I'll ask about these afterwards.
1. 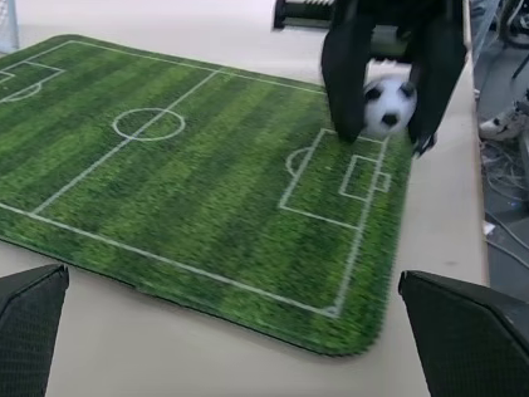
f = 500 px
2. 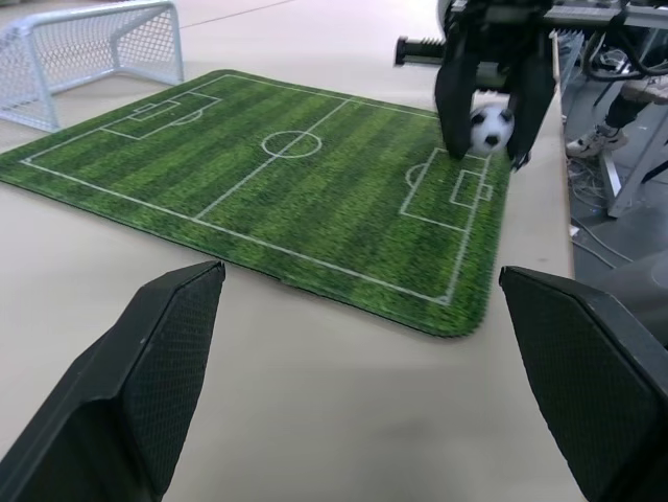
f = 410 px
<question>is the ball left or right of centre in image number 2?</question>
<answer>Right.</answer>
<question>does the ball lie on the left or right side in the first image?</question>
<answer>Right.</answer>
